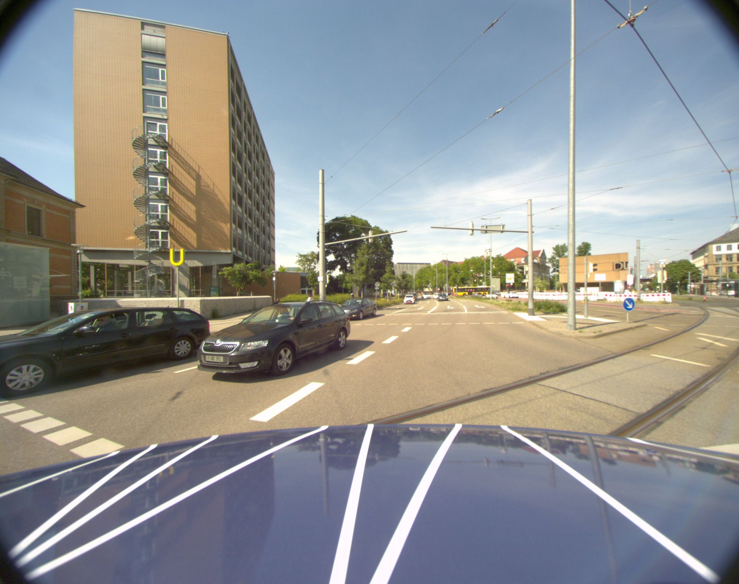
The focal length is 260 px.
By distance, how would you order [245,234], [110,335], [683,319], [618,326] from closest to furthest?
1. [110,335]
2. [618,326]
3. [683,319]
4. [245,234]

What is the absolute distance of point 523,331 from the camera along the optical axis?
473 inches

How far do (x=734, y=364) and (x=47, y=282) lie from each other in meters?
28.2

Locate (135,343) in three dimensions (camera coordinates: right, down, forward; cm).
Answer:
(-536, 110, 590)

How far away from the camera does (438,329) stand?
13319 millimetres

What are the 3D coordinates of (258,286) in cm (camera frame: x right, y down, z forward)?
(-1802, -138, 4141)

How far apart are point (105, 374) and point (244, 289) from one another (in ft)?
114

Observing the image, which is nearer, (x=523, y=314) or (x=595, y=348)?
(x=595, y=348)

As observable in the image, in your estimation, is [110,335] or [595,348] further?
[595,348]

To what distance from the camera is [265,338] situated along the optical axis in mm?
5133

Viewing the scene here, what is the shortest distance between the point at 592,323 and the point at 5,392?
21.5 metres

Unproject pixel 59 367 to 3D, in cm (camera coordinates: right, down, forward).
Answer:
(-572, 134, 476)

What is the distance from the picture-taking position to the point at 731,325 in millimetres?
13134

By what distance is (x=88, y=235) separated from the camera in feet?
109

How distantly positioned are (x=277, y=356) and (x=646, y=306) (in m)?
37.1

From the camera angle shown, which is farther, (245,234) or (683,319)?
(245,234)

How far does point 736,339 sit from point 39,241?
1759 inches

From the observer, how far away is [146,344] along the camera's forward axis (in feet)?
19.9

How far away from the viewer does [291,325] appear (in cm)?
613

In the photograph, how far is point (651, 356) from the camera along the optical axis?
283 inches

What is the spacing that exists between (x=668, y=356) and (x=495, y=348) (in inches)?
168

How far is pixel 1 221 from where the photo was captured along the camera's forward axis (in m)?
19.4

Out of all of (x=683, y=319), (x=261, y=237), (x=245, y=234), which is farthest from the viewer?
(x=261, y=237)
